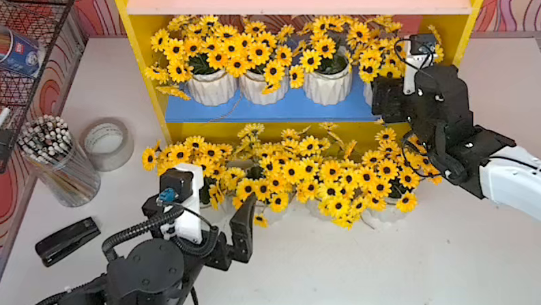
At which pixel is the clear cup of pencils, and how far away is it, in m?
(46, 142), 0.815 m
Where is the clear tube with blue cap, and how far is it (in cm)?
(24, 53), 77.0 cm
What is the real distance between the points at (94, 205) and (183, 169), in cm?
47.7
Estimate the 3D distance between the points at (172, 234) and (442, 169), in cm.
34.2
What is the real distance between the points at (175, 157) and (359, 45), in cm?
35.6
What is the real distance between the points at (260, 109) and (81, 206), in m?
0.390
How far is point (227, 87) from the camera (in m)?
0.897
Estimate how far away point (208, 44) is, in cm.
82.0
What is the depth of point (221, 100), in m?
0.909
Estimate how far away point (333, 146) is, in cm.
88.5
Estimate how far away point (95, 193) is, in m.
0.954
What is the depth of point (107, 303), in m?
0.540
